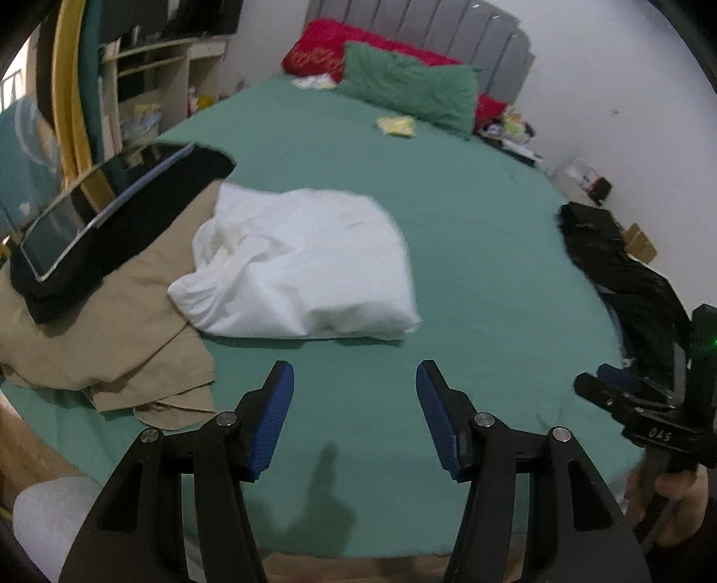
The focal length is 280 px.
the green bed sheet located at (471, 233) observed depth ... 484 mm
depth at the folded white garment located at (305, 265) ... 259 mm
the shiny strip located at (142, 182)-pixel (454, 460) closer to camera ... Pixel (454, 460)
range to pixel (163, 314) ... 206 mm
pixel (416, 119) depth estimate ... 953 mm
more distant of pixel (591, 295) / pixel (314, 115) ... Pixel (314, 115)
